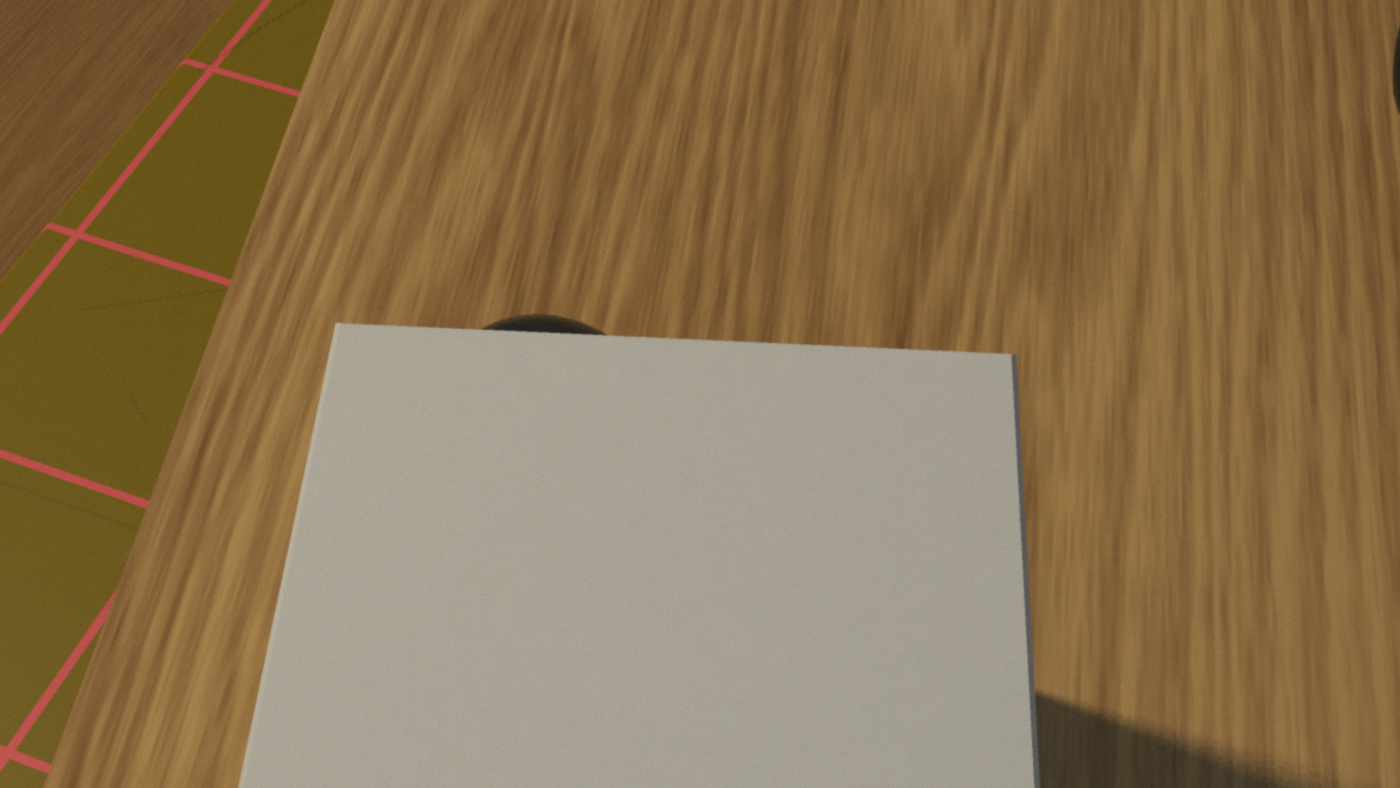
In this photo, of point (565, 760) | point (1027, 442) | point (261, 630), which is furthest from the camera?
point (1027, 442)

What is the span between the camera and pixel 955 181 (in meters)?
0.43

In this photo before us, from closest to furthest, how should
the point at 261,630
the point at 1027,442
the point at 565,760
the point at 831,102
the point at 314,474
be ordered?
1. the point at 565,760
2. the point at 314,474
3. the point at 261,630
4. the point at 1027,442
5. the point at 831,102

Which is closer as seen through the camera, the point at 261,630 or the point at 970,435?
the point at 970,435

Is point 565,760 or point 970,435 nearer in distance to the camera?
point 565,760

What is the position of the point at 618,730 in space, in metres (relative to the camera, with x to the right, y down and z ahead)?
(-0.010, 0.040, 0.262)

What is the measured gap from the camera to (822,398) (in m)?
0.30

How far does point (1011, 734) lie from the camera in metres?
0.26

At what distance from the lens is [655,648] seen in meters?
0.27

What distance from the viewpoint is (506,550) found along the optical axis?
0.28 meters

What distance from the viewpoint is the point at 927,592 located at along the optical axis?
0.28 metres

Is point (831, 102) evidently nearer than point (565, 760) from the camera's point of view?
No

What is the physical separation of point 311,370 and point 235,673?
6.5 centimetres

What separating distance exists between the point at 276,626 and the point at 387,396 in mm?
38

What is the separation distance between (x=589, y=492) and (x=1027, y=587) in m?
0.06

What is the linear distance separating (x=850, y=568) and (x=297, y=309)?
0.17 m

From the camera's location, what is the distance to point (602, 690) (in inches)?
10.47

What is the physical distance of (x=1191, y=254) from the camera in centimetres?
42.1

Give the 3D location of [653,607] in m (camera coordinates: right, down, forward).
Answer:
(-0.006, 0.026, 0.274)

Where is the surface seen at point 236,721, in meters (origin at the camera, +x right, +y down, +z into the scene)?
(-0.073, 0.052, 0.352)

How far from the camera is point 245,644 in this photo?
0.36 metres

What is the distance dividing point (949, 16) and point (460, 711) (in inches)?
9.66
